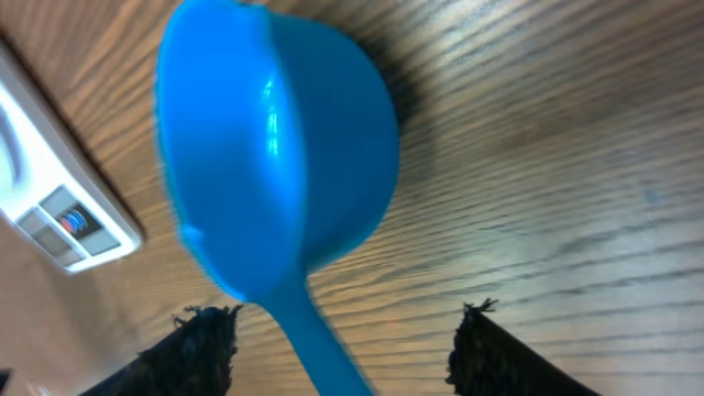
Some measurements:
- What distance separates the surface at (524, 282) from the camera? No need to be exact.
- 14 centimetres
- What distance separates the surface at (574, 375) from the camera? No need to be exact.
- 15 centimetres
- What distance separates the surface at (123, 348) from the camera? No need to be exact.
- 41 centimetres
- What distance separates the surface at (682, 168) from the camera? No need to be exact.
- 10 centimetres
- What distance separates the surface at (518, 367) from the camera? No need to be exact.
- 6 centimetres
- What distance separates the surface at (494, 252) from the camera? No need to be exact.
- 14 centimetres
- From the camera, how far is the surface at (623, 264)? No need to be exact.
- 12 centimetres
- how far away is the surface at (518, 367) from the surface at (123, 348)
No need to be exact.
- 47 centimetres
